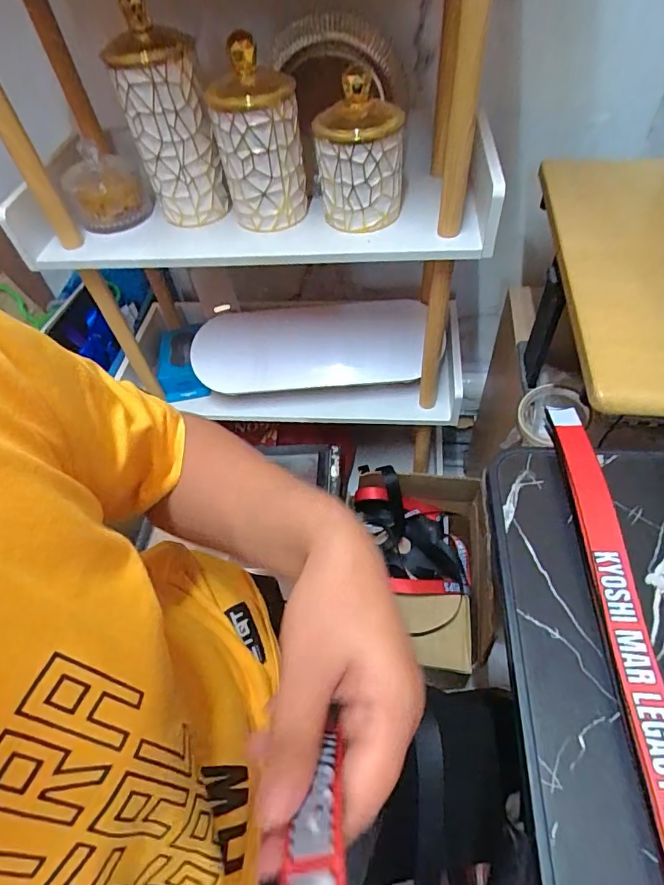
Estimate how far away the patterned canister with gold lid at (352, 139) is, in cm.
59.4
